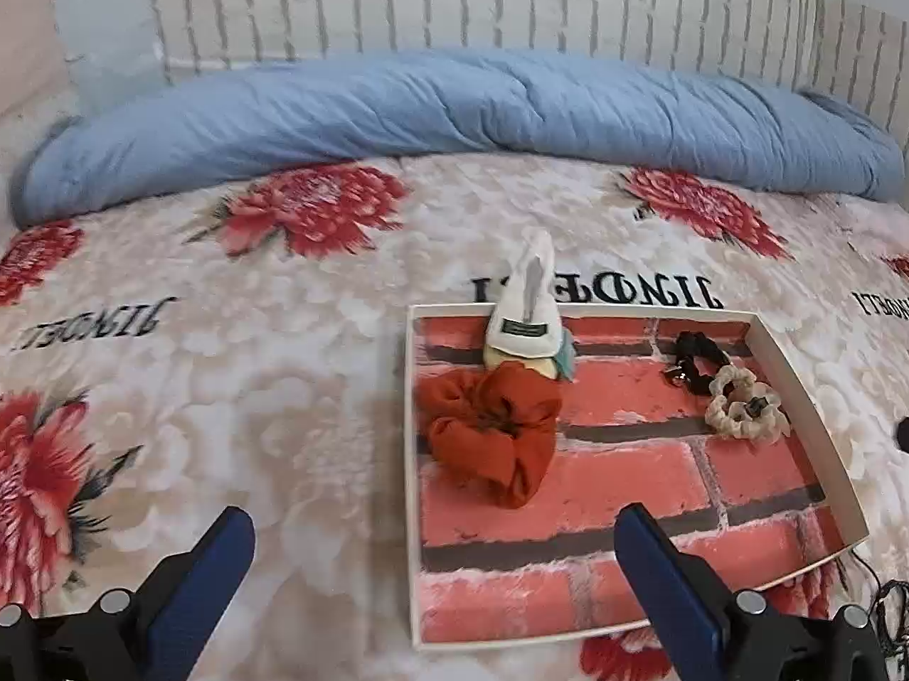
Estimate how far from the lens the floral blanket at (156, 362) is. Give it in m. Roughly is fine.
0.34 m.
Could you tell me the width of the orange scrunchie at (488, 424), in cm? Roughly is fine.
8 cm.
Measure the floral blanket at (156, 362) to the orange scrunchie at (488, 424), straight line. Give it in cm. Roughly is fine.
30 cm.
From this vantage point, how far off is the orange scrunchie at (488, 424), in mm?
260 mm.
